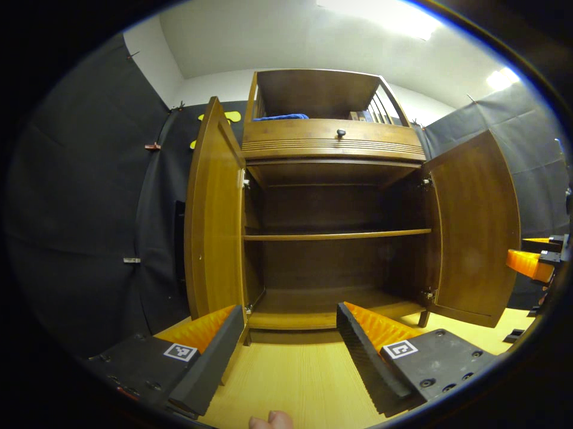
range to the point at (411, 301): 502 mm
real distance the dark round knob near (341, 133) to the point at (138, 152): 968 mm
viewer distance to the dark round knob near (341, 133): 479 mm
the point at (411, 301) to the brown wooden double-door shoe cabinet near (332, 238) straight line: 434 mm
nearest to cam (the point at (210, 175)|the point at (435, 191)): the point at (210, 175)
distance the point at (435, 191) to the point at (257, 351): 733 mm
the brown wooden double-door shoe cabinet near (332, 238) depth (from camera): 465 mm
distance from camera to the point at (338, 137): 496 mm
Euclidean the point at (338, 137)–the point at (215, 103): 374 mm
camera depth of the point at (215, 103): 232 mm
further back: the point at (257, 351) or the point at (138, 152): the point at (138, 152)
